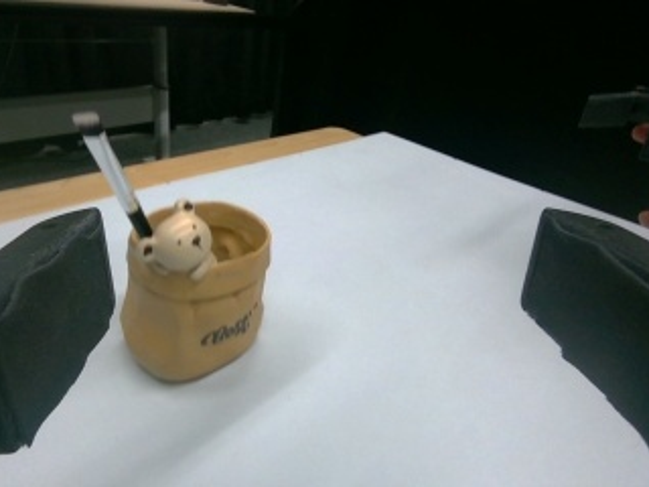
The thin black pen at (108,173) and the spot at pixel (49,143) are eighty-five inches apart.
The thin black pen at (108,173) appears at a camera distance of seven inches.
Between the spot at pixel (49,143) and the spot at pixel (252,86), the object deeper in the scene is the spot at pixel (252,86).
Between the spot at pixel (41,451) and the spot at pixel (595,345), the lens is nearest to the spot at pixel (595,345).
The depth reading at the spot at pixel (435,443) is ten inches.
